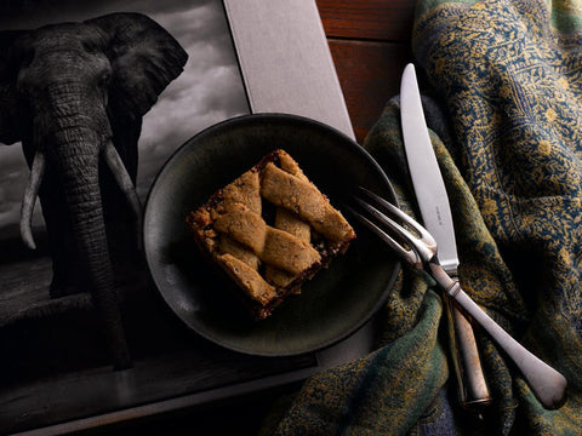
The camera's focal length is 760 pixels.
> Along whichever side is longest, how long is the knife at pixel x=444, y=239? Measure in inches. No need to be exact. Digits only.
9
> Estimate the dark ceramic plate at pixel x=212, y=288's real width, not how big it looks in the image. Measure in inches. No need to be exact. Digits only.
6
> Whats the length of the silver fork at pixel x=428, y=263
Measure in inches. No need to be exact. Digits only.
7
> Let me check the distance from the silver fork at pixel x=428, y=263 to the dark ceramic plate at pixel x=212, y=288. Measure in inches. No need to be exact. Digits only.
5
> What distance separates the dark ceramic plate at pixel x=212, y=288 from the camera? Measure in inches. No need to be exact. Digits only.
18
